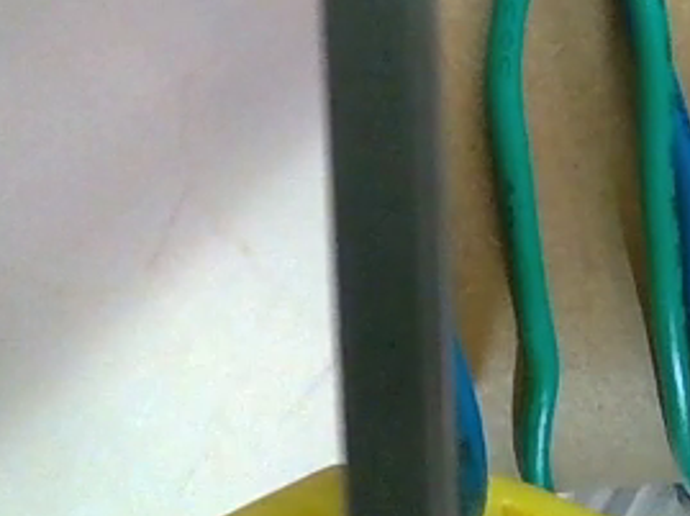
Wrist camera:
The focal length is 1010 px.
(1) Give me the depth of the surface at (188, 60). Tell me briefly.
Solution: Depth: 18 inches.
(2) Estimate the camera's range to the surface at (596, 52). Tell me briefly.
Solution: 4 inches or so.
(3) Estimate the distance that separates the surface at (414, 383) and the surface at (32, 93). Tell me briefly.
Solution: Estimated: 16 inches.
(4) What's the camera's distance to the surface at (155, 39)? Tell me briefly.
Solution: About 18 inches from the camera.
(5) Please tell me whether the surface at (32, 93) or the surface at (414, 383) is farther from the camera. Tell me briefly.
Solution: Looks like the surface at (32, 93).
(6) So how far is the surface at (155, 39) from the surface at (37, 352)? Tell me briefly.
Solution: I get 6 inches.
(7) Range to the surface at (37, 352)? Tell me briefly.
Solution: Roughly 16 inches from the viewpoint.
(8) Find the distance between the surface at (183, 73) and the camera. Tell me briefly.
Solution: Around 18 inches.
